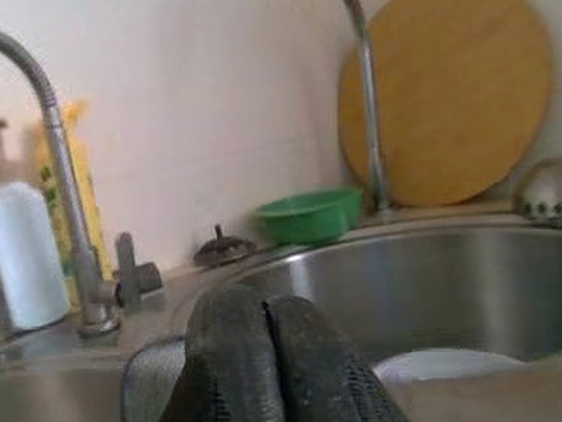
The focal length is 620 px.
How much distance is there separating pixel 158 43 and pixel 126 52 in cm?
4.7

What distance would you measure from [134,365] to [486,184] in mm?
501

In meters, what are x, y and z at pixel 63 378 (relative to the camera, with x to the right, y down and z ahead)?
(-0.166, 0.128, 0.447)

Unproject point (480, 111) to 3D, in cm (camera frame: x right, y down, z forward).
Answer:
(23.6, -11.8, 76.6)

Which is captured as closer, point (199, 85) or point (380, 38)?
point (199, 85)

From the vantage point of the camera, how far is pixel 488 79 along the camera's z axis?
763 millimetres

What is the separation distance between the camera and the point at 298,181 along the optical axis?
2.779 ft

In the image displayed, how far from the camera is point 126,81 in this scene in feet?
2.18

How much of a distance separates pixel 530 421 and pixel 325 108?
2.140ft

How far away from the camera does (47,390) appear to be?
0.45 meters

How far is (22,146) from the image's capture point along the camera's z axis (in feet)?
1.81

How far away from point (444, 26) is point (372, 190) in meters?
0.22

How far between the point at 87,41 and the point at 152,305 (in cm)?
28.4

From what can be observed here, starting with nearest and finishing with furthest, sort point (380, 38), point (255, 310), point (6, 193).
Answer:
point (255, 310), point (6, 193), point (380, 38)

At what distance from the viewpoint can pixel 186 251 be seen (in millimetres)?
716

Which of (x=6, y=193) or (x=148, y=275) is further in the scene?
(x=148, y=275)

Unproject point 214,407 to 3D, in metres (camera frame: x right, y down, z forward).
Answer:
(-0.007, 0.021, 0.063)

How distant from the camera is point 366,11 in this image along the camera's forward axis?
2.942 feet

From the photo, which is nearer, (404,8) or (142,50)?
(142,50)

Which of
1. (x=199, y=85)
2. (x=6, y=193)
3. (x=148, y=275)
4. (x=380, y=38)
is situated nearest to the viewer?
(x=6, y=193)

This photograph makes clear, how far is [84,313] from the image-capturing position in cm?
50.9

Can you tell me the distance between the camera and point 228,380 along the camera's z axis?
2.59 inches

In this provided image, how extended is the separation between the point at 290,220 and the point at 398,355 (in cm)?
19.2
